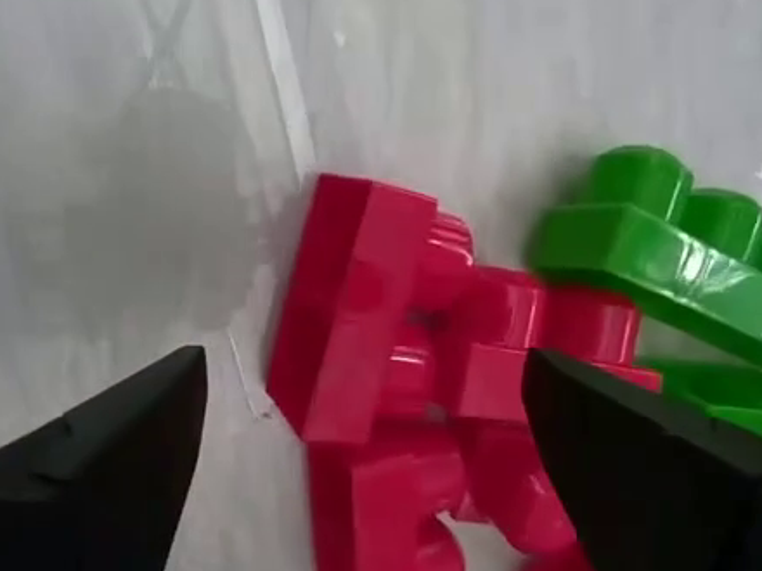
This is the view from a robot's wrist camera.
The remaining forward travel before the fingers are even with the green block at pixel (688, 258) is 5 cm.
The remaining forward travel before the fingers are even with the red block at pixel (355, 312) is 3 cm.
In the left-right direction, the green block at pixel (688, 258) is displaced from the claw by 9 cm right.
